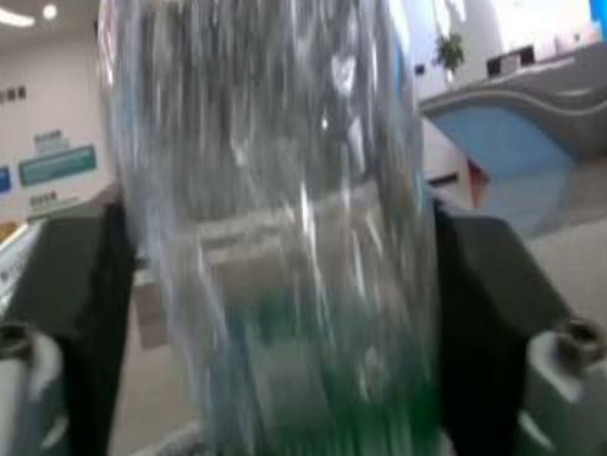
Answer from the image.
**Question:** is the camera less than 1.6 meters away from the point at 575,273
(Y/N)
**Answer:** N

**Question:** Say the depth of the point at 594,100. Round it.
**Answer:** 6.1 meters

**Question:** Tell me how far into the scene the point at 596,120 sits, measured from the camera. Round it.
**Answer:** 6.2 meters

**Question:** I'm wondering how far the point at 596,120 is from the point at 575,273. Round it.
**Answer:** 4.4 meters

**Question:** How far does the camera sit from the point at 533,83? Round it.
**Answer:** 6.3 meters

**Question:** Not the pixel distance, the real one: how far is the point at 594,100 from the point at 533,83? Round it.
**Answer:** 0.6 meters

